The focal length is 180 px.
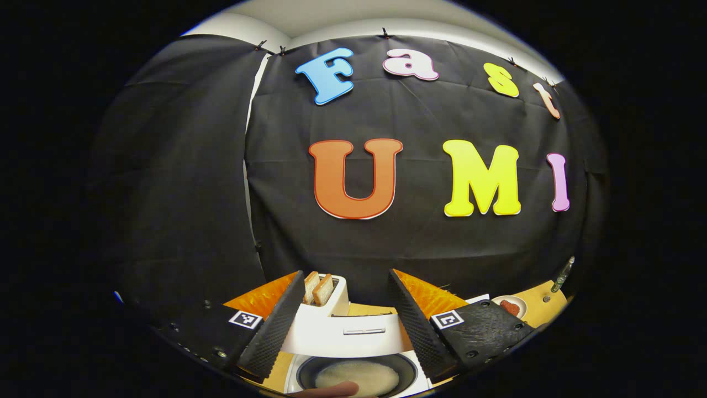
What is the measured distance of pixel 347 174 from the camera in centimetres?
61.0

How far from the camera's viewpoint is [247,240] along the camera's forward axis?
59.7cm

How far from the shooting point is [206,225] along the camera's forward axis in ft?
1.480

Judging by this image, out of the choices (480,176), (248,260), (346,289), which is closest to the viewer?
(346,289)

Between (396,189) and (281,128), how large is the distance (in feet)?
1.691

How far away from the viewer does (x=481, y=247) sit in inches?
21.06

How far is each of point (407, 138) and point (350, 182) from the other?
0.272m

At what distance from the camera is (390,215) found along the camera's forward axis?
0.597 meters

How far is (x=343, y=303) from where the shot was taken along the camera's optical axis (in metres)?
0.441

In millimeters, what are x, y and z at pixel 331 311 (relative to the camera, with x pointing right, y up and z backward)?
(-50, -286, -334)

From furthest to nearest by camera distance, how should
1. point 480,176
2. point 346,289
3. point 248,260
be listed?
point 248,260, point 480,176, point 346,289

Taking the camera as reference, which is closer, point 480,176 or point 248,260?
point 480,176

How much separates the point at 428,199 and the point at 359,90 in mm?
537

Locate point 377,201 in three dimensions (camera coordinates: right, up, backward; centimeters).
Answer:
(8.4, 0.5, -60.2)

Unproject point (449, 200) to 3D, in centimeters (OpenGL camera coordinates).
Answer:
(34.5, 0.9, -56.1)

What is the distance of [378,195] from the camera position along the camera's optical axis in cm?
60.0

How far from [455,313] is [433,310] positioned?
17mm

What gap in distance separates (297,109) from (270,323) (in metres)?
0.752

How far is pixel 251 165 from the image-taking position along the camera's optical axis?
0.622 metres

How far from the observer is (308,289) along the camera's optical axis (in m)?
0.380

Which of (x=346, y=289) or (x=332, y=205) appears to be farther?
(x=332, y=205)

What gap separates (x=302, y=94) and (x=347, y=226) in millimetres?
639
